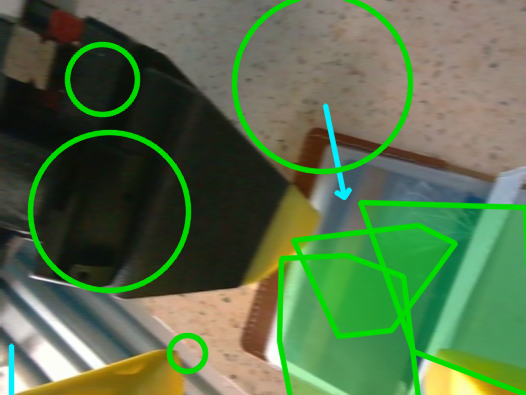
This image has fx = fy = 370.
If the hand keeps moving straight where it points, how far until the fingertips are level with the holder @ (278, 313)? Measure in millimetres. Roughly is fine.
64

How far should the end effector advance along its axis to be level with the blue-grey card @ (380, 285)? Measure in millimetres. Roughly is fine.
51

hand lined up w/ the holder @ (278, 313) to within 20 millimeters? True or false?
False

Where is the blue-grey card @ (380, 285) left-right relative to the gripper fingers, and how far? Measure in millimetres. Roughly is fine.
31 right

